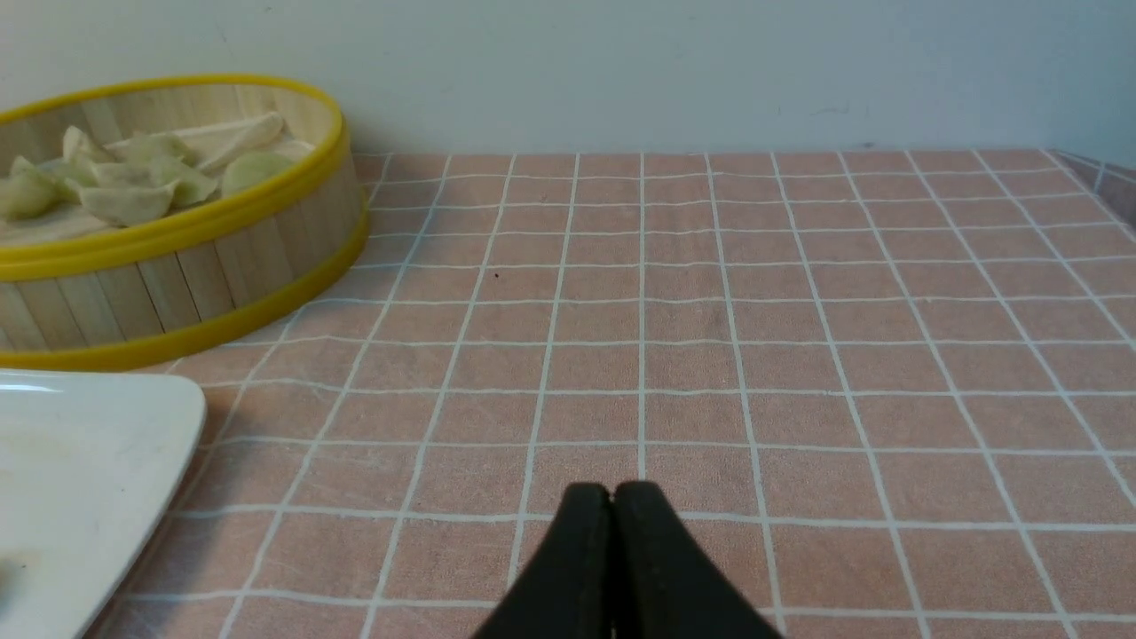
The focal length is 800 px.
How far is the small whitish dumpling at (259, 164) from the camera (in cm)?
50.5
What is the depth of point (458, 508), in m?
0.326
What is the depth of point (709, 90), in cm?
57.8
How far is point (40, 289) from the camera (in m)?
0.380
